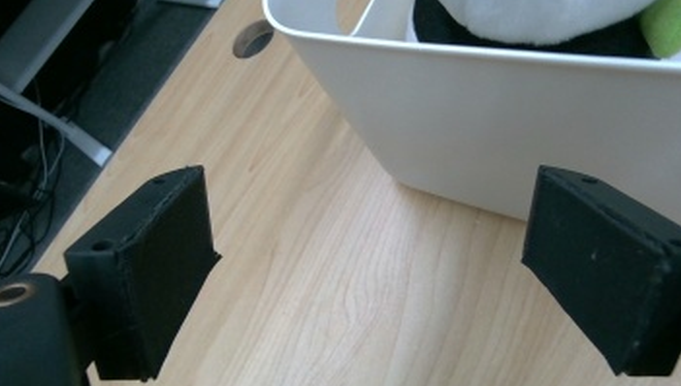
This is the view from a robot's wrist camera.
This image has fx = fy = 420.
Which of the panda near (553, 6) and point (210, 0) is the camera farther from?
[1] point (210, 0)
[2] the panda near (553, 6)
1
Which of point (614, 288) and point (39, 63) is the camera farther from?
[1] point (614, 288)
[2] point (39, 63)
2
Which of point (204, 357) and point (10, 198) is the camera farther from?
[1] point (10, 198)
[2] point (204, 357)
1
